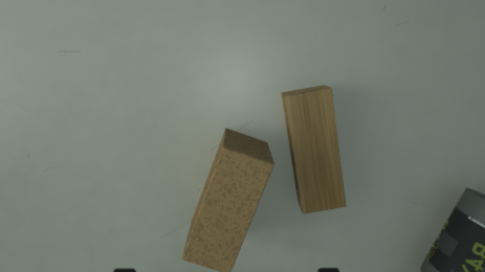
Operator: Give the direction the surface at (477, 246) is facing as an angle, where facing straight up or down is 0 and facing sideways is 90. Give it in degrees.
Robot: roughly 42 deg
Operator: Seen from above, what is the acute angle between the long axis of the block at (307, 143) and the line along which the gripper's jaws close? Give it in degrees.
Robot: roughly 79 deg
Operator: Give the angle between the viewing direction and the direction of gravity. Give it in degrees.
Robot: roughly 14 deg
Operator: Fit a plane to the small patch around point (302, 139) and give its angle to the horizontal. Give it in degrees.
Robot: roughly 0 deg
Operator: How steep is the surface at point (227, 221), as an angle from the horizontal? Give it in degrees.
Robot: roughly 0 deg
